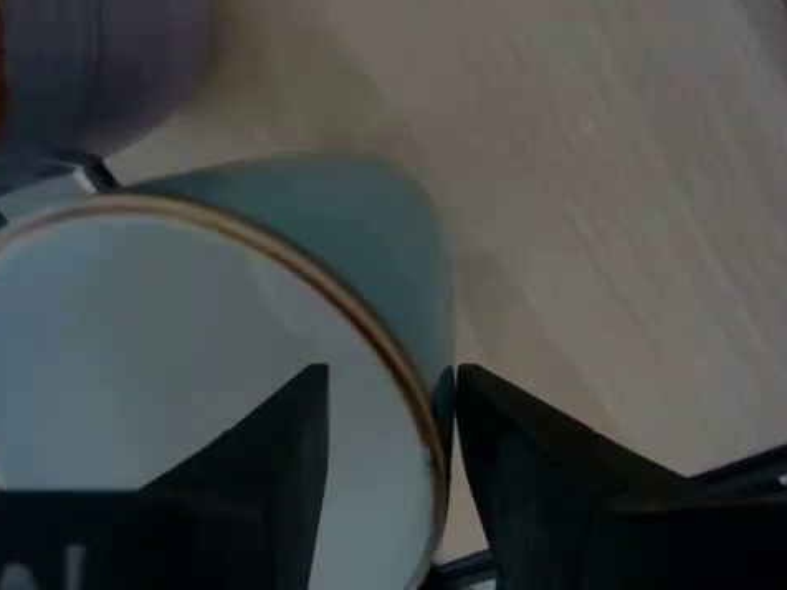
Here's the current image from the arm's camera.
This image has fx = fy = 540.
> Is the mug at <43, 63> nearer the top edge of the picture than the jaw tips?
Yes.
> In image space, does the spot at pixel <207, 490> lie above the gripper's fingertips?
No.
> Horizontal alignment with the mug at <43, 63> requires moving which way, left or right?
Left.
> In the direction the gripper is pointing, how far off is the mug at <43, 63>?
0.9 centimeters.
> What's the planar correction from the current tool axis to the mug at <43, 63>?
Left 6.7 centimeters, up 6.2 centimeters.
